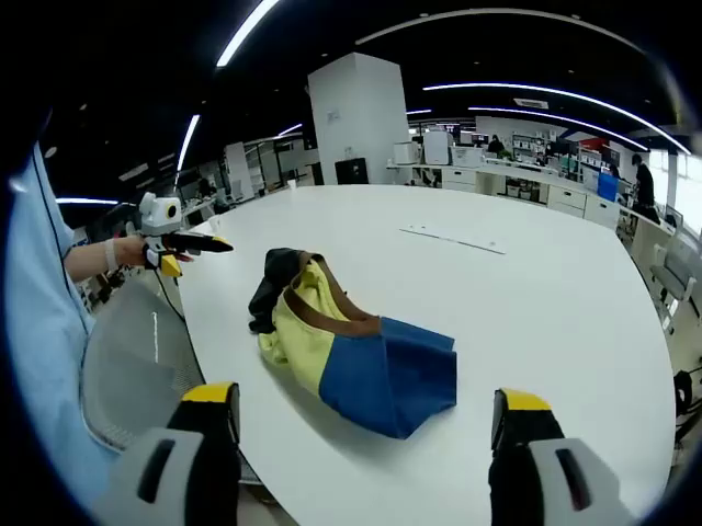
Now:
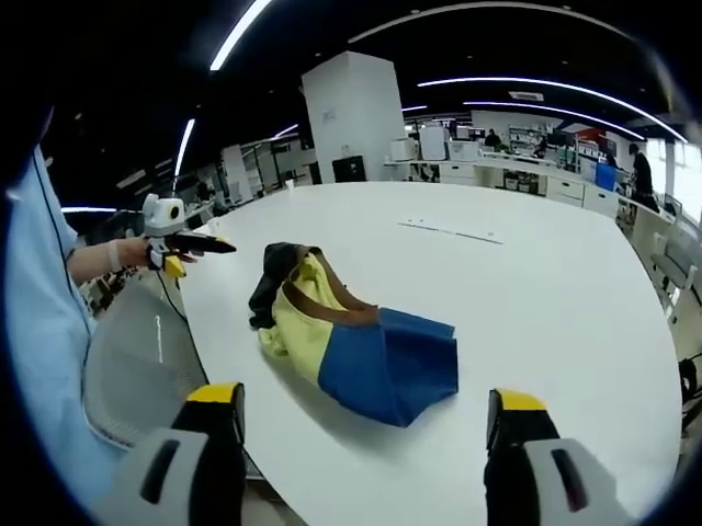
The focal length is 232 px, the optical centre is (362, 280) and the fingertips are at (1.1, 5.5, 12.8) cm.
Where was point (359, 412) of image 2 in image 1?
[359, 424]
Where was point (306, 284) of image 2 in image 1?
[308, 291]
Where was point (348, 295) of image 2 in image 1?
[349, 304]
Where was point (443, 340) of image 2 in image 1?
[443, 352]
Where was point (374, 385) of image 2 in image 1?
[374, 396]
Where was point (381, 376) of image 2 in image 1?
[382, 388]
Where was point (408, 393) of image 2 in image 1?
[408, 406]
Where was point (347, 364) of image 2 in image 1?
[348, 375]
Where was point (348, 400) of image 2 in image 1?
[348, 411]
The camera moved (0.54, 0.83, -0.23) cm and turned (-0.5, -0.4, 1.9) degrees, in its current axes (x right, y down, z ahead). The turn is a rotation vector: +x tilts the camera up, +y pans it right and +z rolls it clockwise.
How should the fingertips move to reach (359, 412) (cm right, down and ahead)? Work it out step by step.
Match in image 1: (359, 424)
Lens distortion: too large to triangulate
Depth by eye ≈ 15.8 cm
Right of the camera ≈ -0.3 cm
Down from the camera ≈ 10.2 cm
Offset = (right, down, depth) - fingertips = (-0.3, 10.2, 15.8) - (1.1, 5.5, 12.8) = (-1.4, 4.7, 3.0) cm
Between the fingers? no
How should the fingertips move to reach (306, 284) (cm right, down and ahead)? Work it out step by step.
Match in image 1: (308, 291)
Lens distortion: small
Corrected for the turn = (308, 291) rotated by (0.5, 0.4, -1.9) degrees = (310, 291)
Shift in y = 291 - 284 = 7 px, too small to triangulate
Depth by eye ≈ 26.2 cm
Right of the camera = (x - centre x) * depth / focal length = (306 - 362) * 26.2 / 232 = -6.3 cm
Down from the camera = (y - centre y) * depth / focal length = (284 - 280) * 26.2 / 232 = 0.5 cm
Offset = (right, down, depth) - fingertips = (-6.3, 0.5, 26.2) - (1.1, 5.5, 12.8) = (-7.4, -5.0, 13.4) cm
Between the fingers? no
